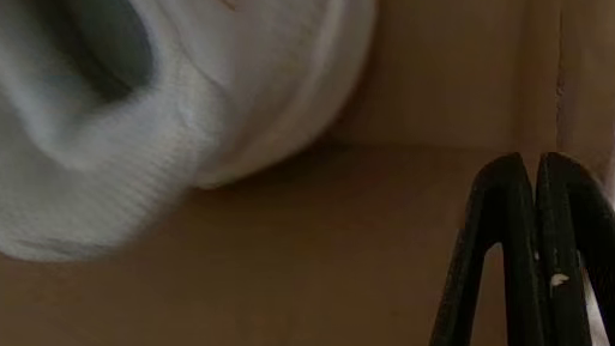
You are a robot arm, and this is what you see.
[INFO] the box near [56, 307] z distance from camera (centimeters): 19.3
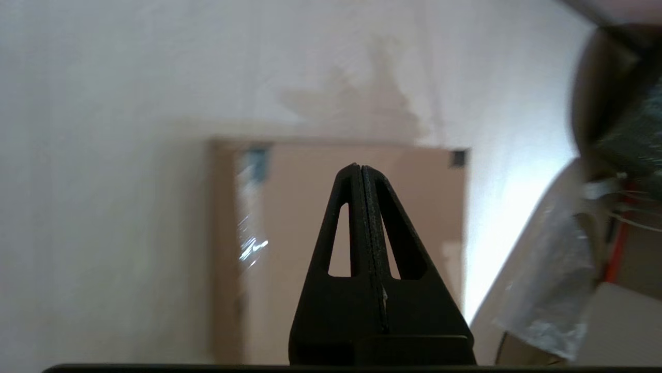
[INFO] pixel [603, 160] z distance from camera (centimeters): 85.5
